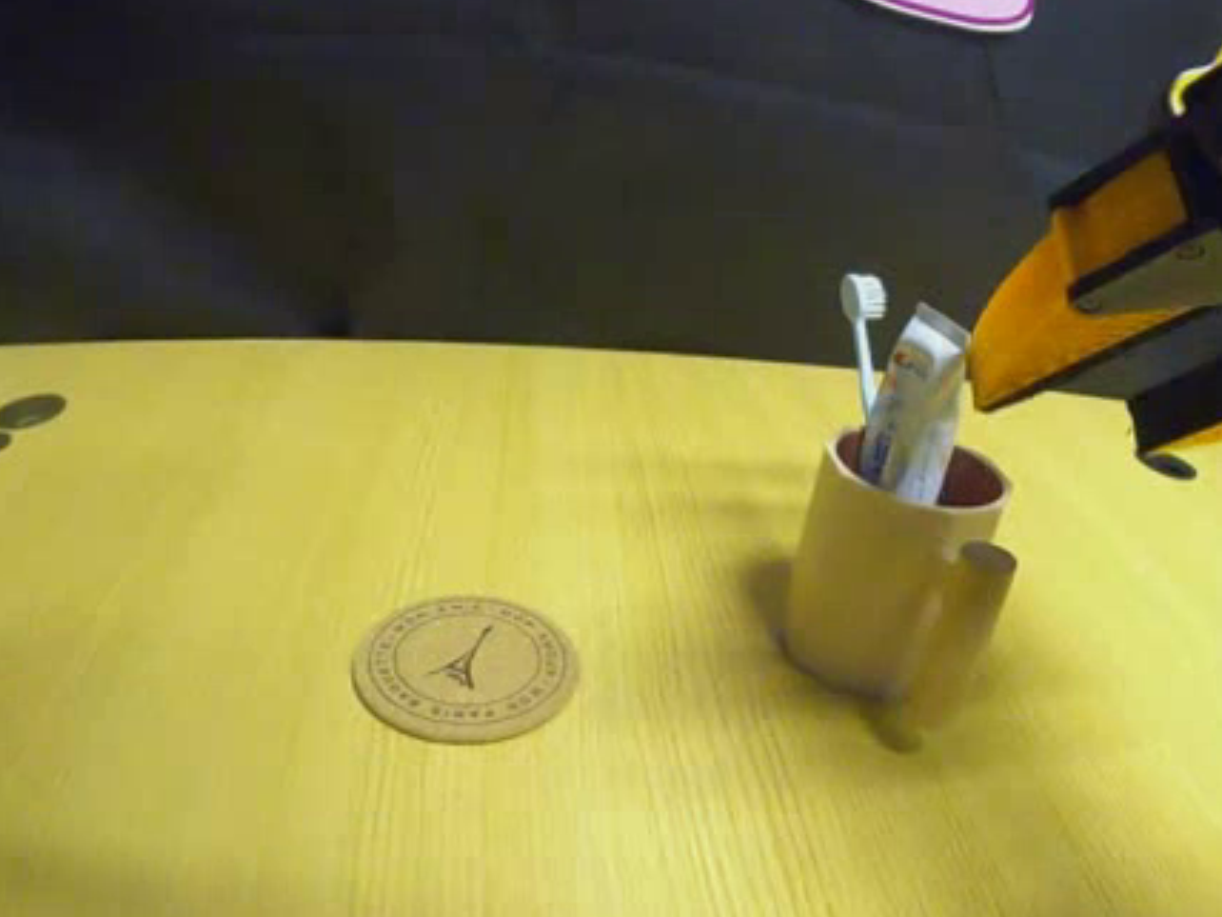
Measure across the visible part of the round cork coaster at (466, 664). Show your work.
True span ≈ 8.9 cm
Edges: (355, 669), (575, 669)
Apparent span = 575 − 355 = 220 px
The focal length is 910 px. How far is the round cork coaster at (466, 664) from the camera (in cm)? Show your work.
Depth = focal length × true span ÷ apparent span = 910 × 8.9 ÷ 220 = 36.8 cm
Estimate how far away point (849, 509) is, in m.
0.350
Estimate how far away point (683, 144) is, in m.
0.533
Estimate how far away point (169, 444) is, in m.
0.460
